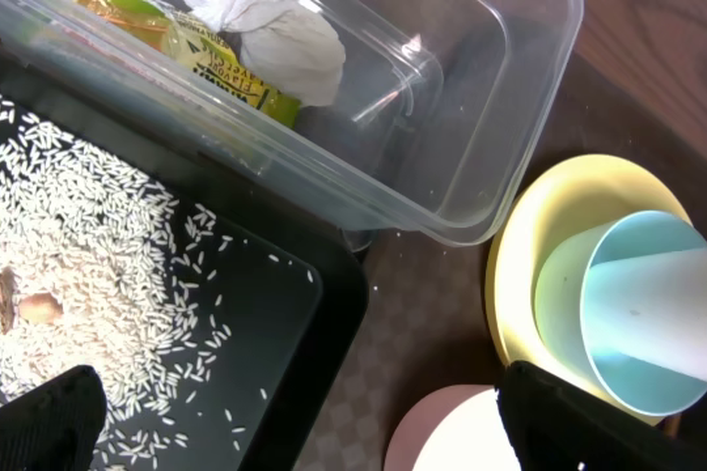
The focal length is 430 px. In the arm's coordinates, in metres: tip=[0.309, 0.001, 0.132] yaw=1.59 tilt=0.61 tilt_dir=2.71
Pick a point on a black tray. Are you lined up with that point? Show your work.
Black tray: at (318, 325)
Spot straight below the gripper: (219, 321)
Error right in the picture ≈ 0.055 m
Error up in the picture ≈ -0.003 m
Picture right, in the arm's axes = (cos(yaw), sin(yaw)) = (cos(1.59), sin(1.59)) = (-0.019, 1.000)
Picture up, in the arm's axes = (-sin(yaw), cos(yaw)) = (-1.000, -0.019)
Move = error right · picture right + error up · picture up = 0.055 · (-0.019, 1.000) + (-0.003) · (-1.000, -0.019) = (0.002, 0.055) m
Target = tip + move = (0.309, 0.001) + (0.002, 0.055) = (0.311, 0.056) m
Distance to move = √(0.002² + 0.055²) = 0.055 m
Lined up (within 0.02 m)? 0.055 ≥ 0.02, so no
